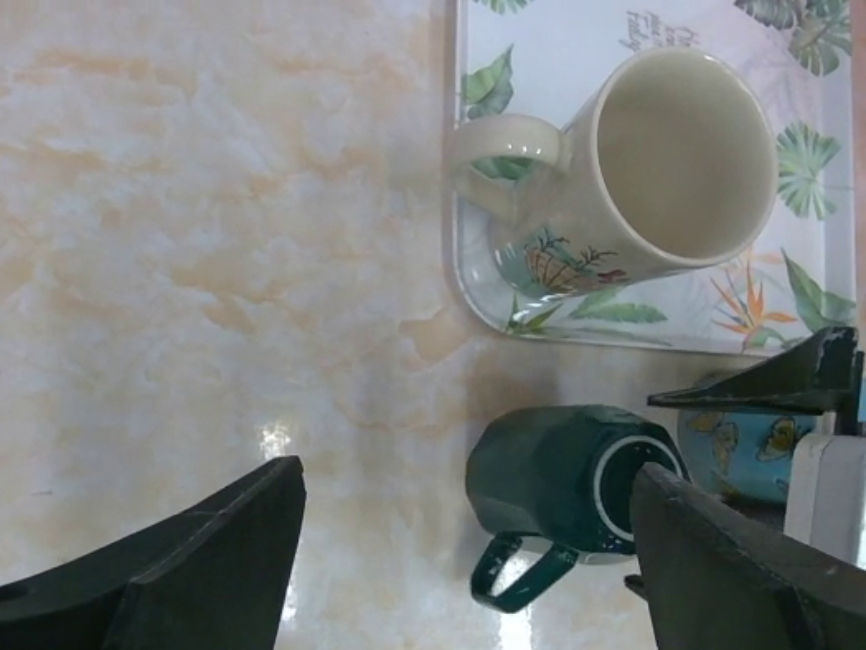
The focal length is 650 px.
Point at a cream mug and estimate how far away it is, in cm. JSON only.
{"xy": [657, 185], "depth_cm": 32.8}
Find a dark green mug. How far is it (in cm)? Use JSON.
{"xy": [551, 471], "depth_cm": 30.2}
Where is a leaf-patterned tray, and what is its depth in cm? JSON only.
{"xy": [533, 56], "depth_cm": 39.9}
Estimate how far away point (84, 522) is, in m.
0.310
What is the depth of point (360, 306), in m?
0.361
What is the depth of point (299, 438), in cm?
34.6
